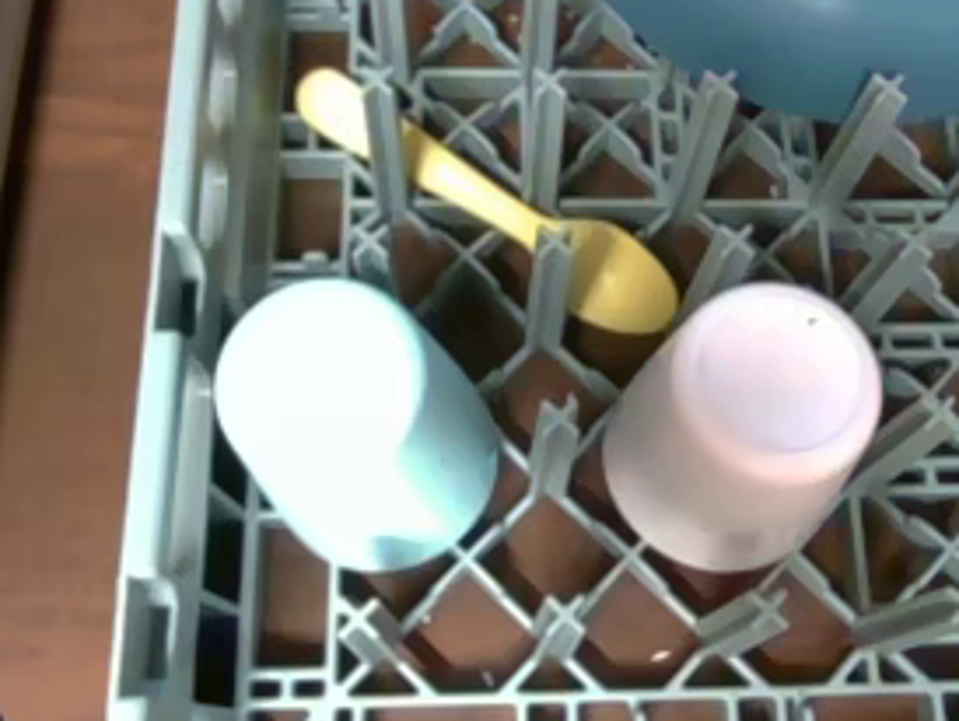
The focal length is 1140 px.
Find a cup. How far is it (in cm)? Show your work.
Position in the image: (743, 425)
Opposite edges: (652, 364), (838, 489)
Span in the image = sqrt((838 - 652)**2 + (489 - 364)**2) = 224 px
Real span ~ 5.8 cm
Distance from the camera = focal length * real span / span in the image = 1140 * 5.8 / 224 = 29.5 cm
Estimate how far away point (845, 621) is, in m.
0.38
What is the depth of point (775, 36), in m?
0.36
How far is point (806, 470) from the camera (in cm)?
29.0
